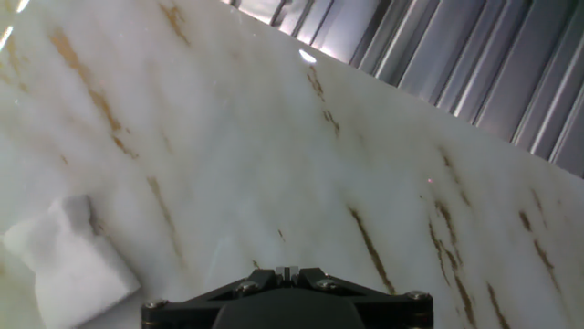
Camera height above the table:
14.4 in
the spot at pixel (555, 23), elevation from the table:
0.0 in
